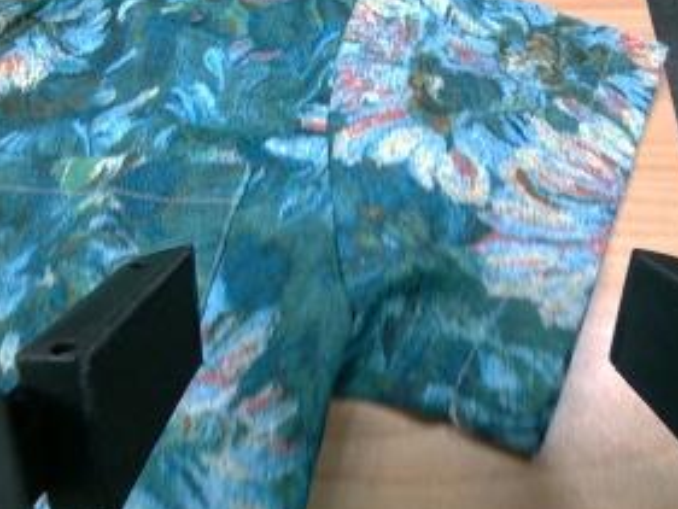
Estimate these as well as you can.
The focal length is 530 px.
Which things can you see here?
Patterned fabric, a wooden surface, black gripper fingers
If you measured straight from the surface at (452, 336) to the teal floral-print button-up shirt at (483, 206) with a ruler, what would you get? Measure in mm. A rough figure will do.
47 mm.
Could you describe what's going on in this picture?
A piece of fabric with a painterly pattern in blues, greens, white and red is spread out on a light wooden surface. Two black gripper fingers reach in from the left and right sides of the view. The fabric has visible seams and some soft wrinkles.
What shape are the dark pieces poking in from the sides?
They are blocky, with flat faces and straight edges.
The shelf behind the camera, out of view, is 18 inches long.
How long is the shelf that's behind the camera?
The shelf is 18 inches long.
